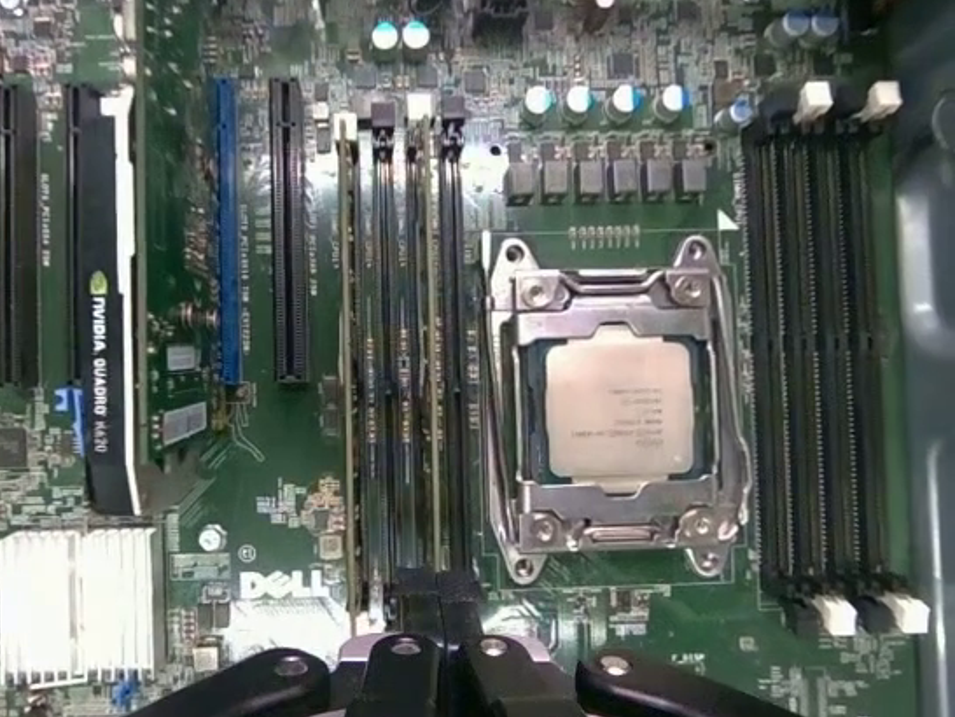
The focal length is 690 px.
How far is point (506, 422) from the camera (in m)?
0.206
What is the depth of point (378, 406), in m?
0.206
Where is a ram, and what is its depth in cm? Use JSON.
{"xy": [436, 345], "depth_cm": 20.8}
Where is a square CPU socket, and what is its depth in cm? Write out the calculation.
Position in the image: (614, 413)
Edges: (619, 326), (619, 490)
Apparent span = 490 - 326 = 164 px
True span: about 4.8 cm
Depth = focal length * true span / apparent span = 690 * 4.8 / 164 = 20.2 cm
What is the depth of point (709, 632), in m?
0.207
